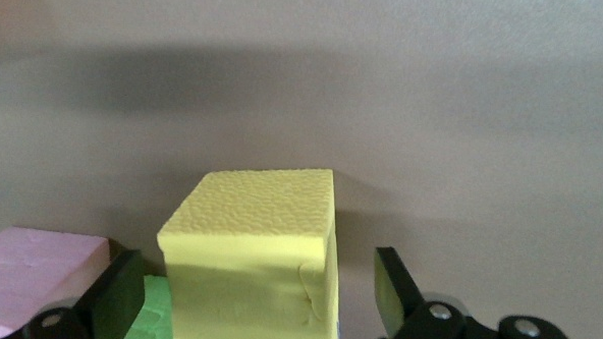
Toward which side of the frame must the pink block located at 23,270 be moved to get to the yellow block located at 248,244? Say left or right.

Right

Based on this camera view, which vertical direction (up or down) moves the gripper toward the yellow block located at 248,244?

Up

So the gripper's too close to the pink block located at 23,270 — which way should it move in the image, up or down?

Up

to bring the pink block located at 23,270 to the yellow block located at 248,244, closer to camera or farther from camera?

Closer

